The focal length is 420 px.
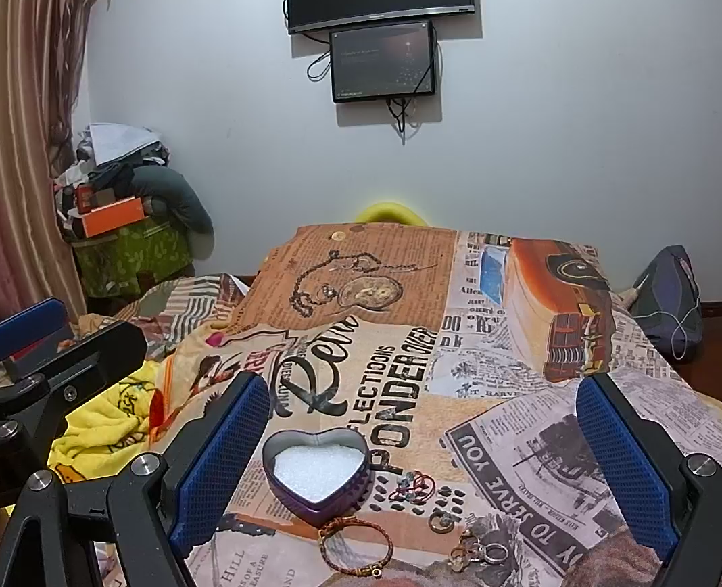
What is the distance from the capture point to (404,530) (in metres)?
0.317

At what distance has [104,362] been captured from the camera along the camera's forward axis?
122 mm

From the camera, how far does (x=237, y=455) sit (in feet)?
0.312

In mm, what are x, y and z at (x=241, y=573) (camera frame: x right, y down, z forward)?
(-105, 227, 275)

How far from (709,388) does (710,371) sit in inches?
4.27

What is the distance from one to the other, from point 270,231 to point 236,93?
2.112ft

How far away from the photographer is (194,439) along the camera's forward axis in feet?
0.290

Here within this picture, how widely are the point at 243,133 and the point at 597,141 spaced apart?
147.6 centimetres

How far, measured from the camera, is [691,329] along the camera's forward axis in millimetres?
1164

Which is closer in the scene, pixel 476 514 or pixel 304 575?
pixel 304 575

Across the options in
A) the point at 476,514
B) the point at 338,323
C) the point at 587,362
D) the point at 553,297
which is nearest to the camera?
the point at 476,514

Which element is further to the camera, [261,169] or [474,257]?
[261,169]

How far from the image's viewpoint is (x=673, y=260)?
4.252ft

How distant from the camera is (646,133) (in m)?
1.251

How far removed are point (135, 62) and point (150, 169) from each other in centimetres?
68.7

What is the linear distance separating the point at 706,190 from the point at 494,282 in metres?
1.284

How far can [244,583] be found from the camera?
0.266 meters

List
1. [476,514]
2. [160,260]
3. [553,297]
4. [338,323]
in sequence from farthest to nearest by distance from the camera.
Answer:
1. [160,260]
2. [553,297]
3. [338,323]
4. [476,514]

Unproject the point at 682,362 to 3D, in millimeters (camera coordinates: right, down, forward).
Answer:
(1187, 283, 1211)

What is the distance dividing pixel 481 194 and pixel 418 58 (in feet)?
1.907

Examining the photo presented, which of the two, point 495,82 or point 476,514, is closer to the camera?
point 476,514

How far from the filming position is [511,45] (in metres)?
1.274

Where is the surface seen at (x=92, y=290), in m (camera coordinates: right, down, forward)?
(-1.288, 0.007, 1.698)
